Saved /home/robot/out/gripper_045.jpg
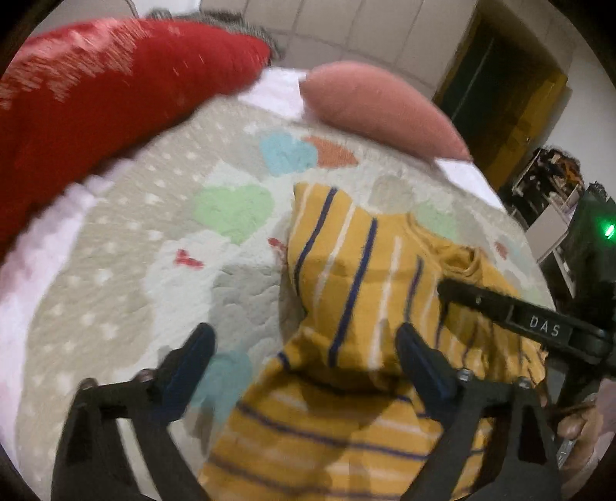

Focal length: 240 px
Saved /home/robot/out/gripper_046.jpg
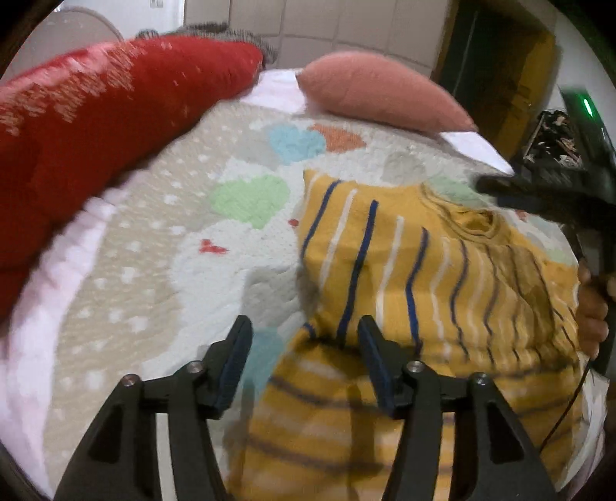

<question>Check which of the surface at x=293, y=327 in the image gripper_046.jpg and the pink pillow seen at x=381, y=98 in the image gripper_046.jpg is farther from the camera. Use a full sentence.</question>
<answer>Of the surface at x=293, y=327 in the image gripper_046.jpg and the pink pillow seen at x=381, y=98 in the image gripper_046.jpg, the one sitting further away is the pink pillow seen at x=381, y=98 in the image gripper_046.jpg.</answer>
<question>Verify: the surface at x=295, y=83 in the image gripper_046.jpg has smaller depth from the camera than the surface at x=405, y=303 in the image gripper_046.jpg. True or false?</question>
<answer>False</answer>
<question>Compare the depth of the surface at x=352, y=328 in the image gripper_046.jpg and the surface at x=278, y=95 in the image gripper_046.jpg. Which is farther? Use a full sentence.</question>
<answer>Of the surface at x=352, y=328 in the image gripper_046.jpg and the surface at x=278, y=95 in the image gripper_046.jpg, the more remote from the camera is the surface at x=278, y=95 in the image gripper_046.jpg.</answer>
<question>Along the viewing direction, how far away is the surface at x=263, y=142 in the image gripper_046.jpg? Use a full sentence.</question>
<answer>The surface at x=263, y=142 in the image gripper_046.jpg has a depth from the camera of 12.4 inches.</answer>
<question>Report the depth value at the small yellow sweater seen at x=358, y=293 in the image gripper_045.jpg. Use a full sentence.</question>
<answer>The small yellow sweater seen at x=358, y=293 in the image gripper_045.jpg sits 5.6 inches from the camera.</answer>
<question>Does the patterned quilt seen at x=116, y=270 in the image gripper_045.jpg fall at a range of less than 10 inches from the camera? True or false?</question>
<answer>True</answer>
